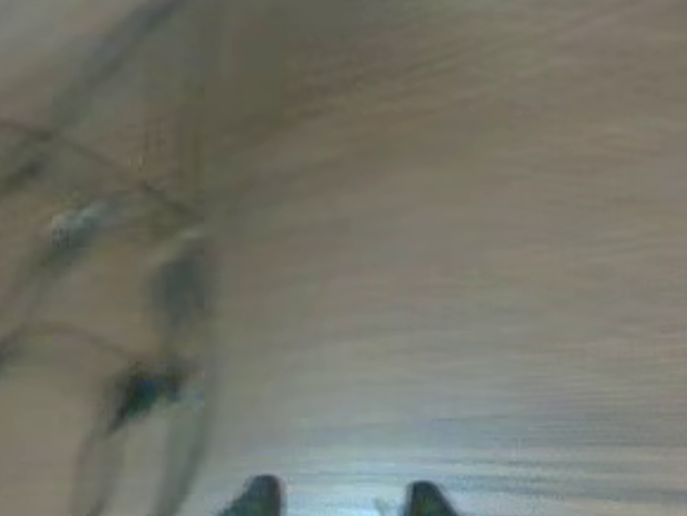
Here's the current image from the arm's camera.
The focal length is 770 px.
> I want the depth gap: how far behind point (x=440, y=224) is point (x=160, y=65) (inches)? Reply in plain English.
Point (x=160, y=65) sits 3.4 inches further back.
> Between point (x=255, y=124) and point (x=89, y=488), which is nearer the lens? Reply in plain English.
point (x=255, y=124)
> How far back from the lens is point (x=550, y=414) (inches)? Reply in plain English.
About 11.1 inches from the camera.
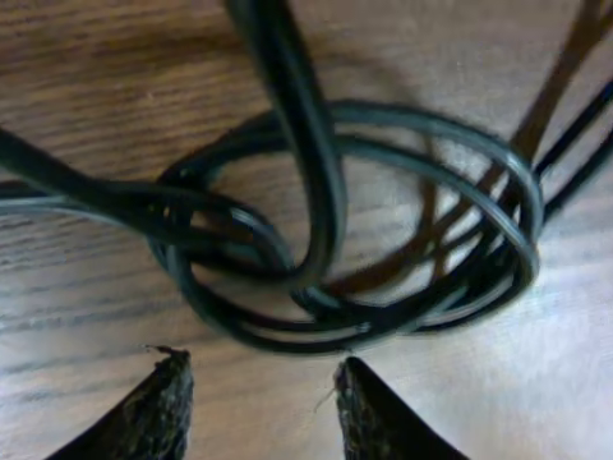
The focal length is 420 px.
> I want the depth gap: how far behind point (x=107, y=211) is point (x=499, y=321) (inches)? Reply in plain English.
Point (x=499, y=321) sits 2.0 inches further back.
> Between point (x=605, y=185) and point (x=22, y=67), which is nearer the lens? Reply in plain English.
point (x=22, y=67)
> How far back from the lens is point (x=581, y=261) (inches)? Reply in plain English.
About 4.9 inches from the camera.
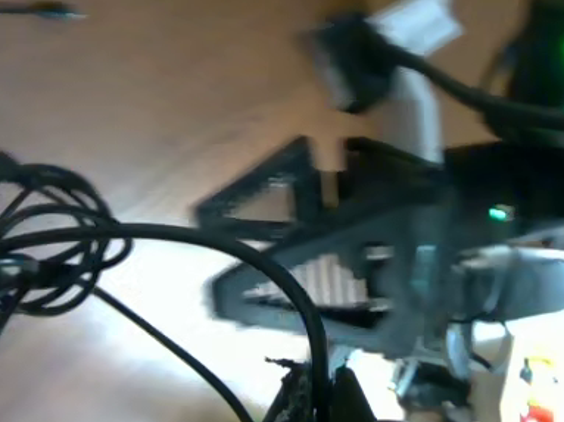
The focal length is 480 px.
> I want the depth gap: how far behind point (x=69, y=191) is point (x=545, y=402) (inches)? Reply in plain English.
Point (x=545, y=402) sits 89.0 inches further back.
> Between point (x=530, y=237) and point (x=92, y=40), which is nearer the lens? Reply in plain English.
point (x=530, y=237)
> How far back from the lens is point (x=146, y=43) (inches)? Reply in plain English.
About 16.1 inches from the camera.
